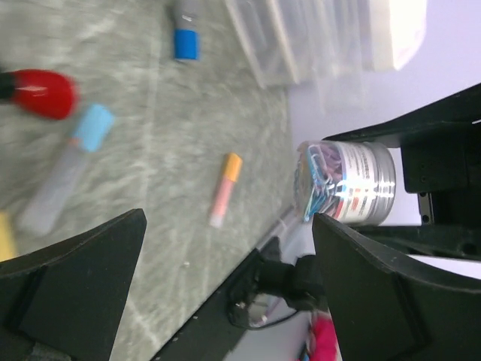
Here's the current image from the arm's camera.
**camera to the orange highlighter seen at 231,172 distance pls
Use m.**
0.445 m

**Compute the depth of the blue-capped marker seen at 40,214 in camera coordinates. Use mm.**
219 mm

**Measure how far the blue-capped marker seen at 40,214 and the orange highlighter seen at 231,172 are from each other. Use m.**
0.267 m

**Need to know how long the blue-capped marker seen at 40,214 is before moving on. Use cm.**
11.7 cm

